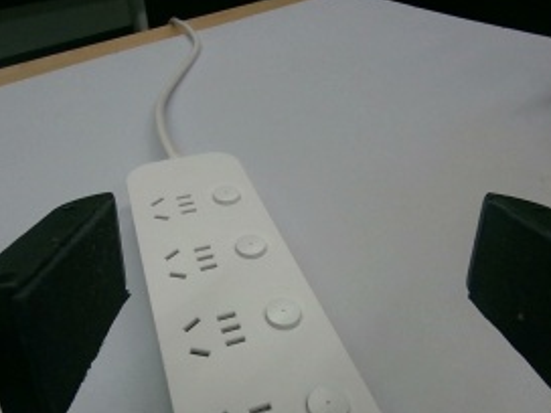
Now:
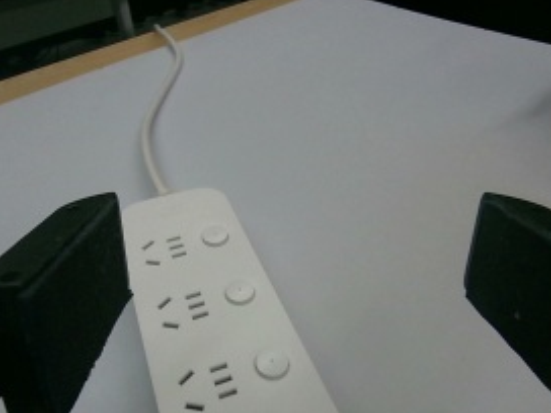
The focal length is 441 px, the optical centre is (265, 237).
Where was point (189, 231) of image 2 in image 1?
[200, 190]
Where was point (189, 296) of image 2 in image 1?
[198, 249]
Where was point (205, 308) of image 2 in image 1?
[214, 260]
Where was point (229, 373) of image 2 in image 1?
[238, 322]
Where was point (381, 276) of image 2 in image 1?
[397, 245]
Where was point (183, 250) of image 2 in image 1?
[193, 206]
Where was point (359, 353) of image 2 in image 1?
[373, 317]
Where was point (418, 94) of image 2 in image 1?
[434, 82]
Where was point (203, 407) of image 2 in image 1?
[209, 353]
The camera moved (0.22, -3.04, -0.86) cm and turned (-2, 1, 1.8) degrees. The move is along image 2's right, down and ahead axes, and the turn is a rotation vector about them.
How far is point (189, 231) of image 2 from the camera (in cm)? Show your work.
In image 1: (200, 190)
Lens distortion: small
Without the rotation = (200, 190) rotated by (2, -1, -1.8) degrees = (190, 176)
Shift in y = 176 - 231 = -55 px
Pixels from centre = 176 - 237 = -61 px
Depth = (focal length * move down - pixels from centre * move ahead) / shift = (441 * (-3.04) - (-61) * (-0.86)) / (-55) = (-1340.64 - 52.46) / (-55) = -1393.1 / (-55) = 25.3 cm
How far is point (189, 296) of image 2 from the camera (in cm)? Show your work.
In image 1: (198, 249)
Lens distortion: small
Without the rotation = (198, 249) rotated by (2, -1, -1.8) degrees = (190, 236)
Shift in y = 236 - 296 = -60 px
Pixels from centre = 236 - 237 = -1 px
Depth = (focal length * move down - pixels from centre * move ahead) / shift = (441 * (-3.04) - (-1) * (-0.86)) / (-60) = (-1340.64 - 0.86) / (-60) = -1341.5 / (-60) = 22.4 cm
